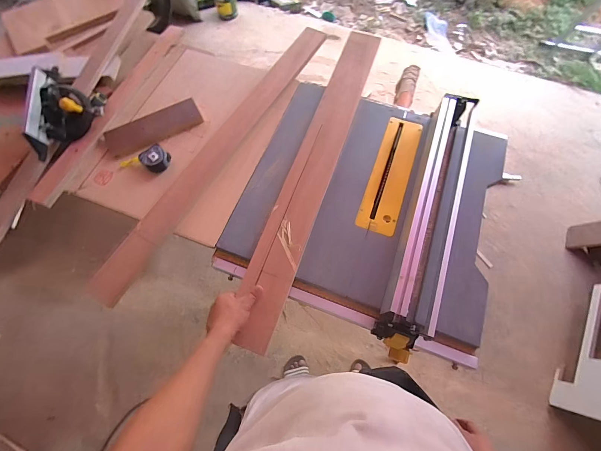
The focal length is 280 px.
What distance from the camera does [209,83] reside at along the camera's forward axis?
866mm

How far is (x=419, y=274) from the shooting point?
0.645m

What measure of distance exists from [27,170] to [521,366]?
2.013m

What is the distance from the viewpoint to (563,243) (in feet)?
5.283

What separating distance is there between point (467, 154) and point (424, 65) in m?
2.212

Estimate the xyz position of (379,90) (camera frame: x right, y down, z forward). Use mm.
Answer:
(587, -1004, 2083)

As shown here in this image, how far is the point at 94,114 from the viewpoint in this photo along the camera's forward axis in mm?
747

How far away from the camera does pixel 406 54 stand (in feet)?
7.929

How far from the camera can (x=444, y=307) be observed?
62.0 cm

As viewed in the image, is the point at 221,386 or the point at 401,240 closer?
the point at 401,240

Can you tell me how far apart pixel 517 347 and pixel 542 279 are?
39.6 centimetres

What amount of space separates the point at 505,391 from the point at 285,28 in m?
2.884

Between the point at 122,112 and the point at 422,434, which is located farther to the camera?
the point at 122,112

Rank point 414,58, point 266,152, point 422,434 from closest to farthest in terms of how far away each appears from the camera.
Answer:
point 422,434
point 266,152
point 414,58

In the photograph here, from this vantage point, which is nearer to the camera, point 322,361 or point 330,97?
point 330,97

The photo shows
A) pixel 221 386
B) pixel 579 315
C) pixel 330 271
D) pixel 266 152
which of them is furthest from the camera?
pixel 579 315

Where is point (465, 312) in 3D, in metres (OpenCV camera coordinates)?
(0.352, 0.185, 0.601)

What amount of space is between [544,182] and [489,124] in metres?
0.531

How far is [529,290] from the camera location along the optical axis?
149.3 cm

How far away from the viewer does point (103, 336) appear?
4.245 feet

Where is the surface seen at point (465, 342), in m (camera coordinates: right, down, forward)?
(0.345, 0.244, 0.587)

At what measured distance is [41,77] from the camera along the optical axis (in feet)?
2.324

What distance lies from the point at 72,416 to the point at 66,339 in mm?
343
